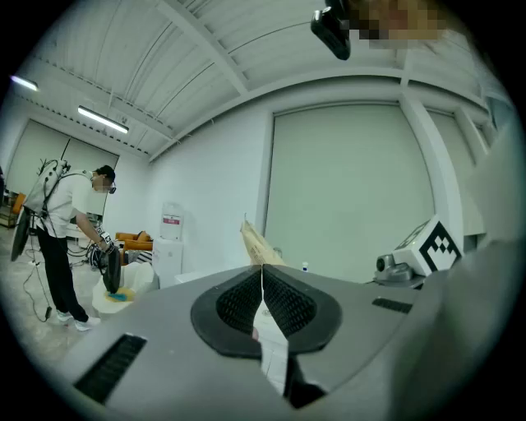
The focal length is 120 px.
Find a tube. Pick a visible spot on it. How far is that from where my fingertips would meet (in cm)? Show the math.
Where the fingertips would meet: pixel (271, 265), depth ≈ 11.0 cm
Tube: pixel (256, 245), depth ≈ 16.7 cm
Ahead = object depth − fingertip depth = 16.7 − 11.0 = 5.7 cm
Right of the fingertips ≈ -1.8 cm
Down from the fingertips ≈ -0.3 cm
Distance = √(ahead² + right² + down²) = √(5.7² + (-1.8)² + (-0.3)²) = 6.0 cm
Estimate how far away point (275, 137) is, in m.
1.308
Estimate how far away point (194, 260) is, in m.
1.244
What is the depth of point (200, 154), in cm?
164.9
